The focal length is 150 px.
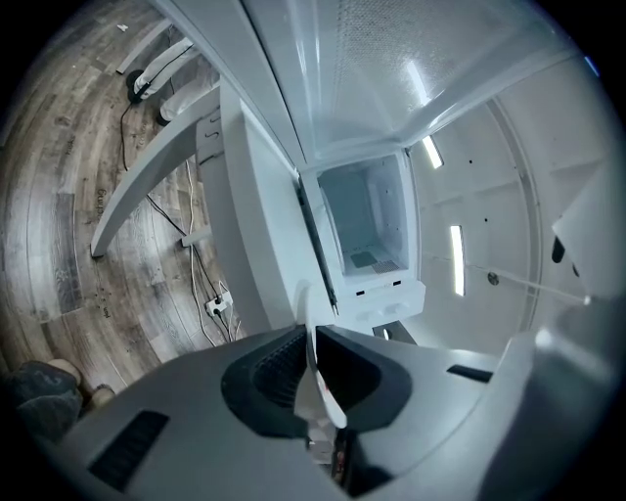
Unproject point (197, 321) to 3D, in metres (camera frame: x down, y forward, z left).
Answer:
(0.370, 0.635, 0.614)

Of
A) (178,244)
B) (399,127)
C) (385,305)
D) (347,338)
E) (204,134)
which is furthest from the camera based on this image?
(178,244)

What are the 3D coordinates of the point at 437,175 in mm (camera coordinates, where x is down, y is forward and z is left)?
(-1729, 2472, -2826)

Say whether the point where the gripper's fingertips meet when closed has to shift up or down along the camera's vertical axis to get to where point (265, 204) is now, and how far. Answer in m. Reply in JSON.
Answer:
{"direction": "up", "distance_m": 0.089}

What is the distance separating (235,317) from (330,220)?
98.5cm

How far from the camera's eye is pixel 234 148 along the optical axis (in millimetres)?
91

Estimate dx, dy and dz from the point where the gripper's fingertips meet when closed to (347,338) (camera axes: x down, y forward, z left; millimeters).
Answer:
(-2, -29, -14)

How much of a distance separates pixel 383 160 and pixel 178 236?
983 millimetres

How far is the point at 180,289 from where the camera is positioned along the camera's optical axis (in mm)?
602

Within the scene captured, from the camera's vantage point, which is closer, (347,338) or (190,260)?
(347,338)

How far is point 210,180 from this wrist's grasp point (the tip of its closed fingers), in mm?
164

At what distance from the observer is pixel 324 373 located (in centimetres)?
9.3

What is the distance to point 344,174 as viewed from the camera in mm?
482

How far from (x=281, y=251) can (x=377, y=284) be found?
31.5 centimetres

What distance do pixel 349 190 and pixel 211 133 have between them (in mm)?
474

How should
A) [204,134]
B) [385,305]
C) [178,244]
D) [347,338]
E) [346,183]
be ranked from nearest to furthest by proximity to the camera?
[347,338]
[204,134]
[385,305]
[346,183]
[178,244]

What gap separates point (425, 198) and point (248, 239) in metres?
4.500

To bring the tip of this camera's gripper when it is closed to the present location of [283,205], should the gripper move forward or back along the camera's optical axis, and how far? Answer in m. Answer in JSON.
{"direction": "forward", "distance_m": 0.045}

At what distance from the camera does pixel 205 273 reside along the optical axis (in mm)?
789

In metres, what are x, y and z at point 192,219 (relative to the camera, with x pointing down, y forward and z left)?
(-0.205, 0.755, 0.735)

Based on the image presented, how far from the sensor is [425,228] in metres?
3.466

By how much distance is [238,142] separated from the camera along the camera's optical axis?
0.091 m

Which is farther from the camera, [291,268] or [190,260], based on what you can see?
[190,260]

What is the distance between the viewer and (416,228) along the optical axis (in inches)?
11.69

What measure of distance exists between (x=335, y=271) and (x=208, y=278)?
2.748 ft

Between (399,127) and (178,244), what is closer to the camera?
(399,127)

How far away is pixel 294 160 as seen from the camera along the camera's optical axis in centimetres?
19.9
